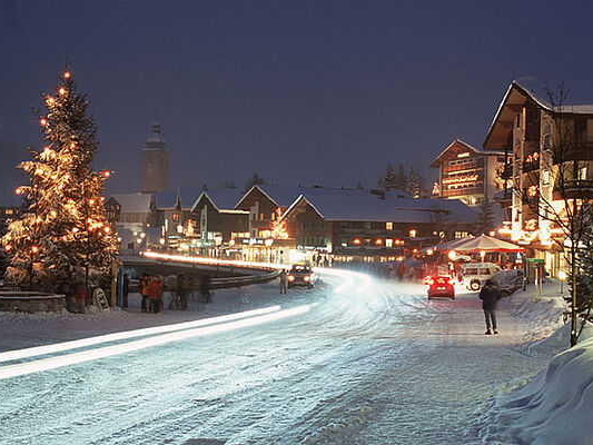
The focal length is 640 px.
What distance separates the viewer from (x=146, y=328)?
2044cm

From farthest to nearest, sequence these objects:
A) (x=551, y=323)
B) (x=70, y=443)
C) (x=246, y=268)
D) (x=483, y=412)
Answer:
1. (x=246, y=268)
2. (x=551, y=323)
3. (x=483, y=412)
4. (x=70, y=443)

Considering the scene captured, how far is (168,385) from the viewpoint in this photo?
12.1 m

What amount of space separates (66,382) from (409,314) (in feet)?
57.5

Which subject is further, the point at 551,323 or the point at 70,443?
the point at 551,323

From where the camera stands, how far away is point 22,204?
30.2 metres

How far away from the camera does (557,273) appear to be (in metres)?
41.6

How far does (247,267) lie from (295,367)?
5634 cm

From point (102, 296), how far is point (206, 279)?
6.72 m

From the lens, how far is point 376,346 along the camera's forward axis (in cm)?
1767

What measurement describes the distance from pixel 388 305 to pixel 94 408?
887 inches

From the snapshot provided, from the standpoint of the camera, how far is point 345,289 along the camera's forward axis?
41757 millimetres

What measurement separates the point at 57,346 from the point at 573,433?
1237 cm

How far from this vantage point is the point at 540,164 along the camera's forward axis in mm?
45644

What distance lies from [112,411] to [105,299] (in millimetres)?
16408

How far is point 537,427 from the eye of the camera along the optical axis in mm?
8389

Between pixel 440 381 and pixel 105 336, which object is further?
pixel 105 336

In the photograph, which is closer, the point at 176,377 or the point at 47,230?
the point at 176,377

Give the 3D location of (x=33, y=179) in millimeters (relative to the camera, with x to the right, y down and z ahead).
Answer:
(-10891, -1775, 26447)

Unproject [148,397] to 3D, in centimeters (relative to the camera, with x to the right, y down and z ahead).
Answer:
(-258, 306, 1111)

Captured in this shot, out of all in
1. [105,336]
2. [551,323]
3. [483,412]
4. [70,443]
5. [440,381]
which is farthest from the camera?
[551,323]

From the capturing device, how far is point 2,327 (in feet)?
65.7

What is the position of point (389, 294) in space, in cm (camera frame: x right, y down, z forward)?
(566, 435, 3842)
